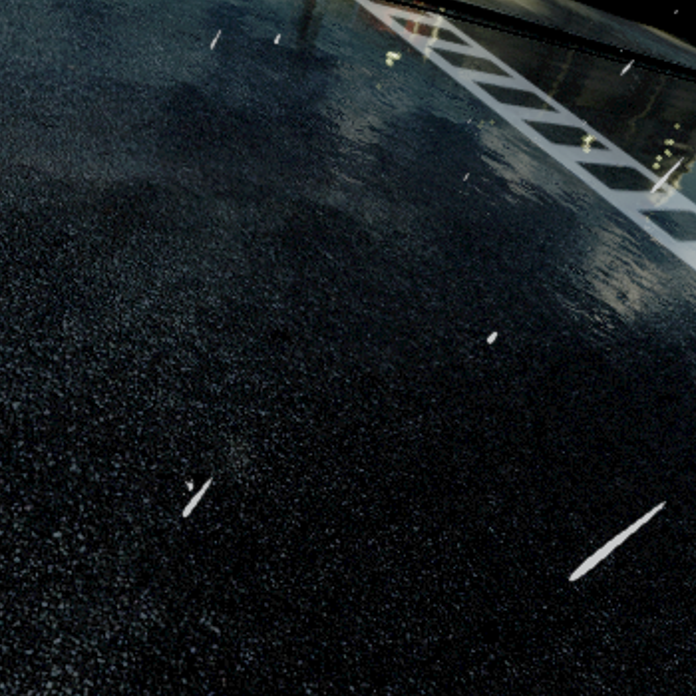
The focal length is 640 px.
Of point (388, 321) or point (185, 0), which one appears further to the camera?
point (185, 0)

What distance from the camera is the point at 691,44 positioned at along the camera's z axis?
31.2 meters

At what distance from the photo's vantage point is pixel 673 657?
372 cm

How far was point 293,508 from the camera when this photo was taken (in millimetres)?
3608

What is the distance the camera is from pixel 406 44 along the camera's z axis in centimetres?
1300

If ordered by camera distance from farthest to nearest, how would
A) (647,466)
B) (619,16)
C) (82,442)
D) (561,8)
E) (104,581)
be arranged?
(619,16), (561,8), (647,466), (82,442), (104,581)

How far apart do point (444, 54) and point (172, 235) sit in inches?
393

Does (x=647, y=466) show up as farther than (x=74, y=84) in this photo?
No

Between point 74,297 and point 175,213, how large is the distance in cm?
152

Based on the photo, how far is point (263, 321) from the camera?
4.89 meters

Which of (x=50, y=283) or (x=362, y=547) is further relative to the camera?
(x=50, y=283)

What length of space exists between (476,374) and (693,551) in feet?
6.95

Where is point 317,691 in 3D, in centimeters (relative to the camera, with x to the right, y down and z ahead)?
(-15, 164, 280)

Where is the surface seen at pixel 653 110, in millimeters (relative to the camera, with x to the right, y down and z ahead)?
(7702, -5812, 17408)

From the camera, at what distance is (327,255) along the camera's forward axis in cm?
598

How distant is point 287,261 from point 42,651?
379cm

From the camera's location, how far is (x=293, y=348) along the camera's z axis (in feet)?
15.6

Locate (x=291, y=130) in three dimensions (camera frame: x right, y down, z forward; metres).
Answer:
(-0.67, -2.44, 7.89)

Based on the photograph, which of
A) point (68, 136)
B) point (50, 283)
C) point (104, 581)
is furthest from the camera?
point (68, 136)

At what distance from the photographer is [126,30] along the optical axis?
836cm

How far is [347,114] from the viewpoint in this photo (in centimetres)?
897

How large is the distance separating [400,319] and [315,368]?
122cm

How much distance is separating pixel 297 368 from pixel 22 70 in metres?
4.39
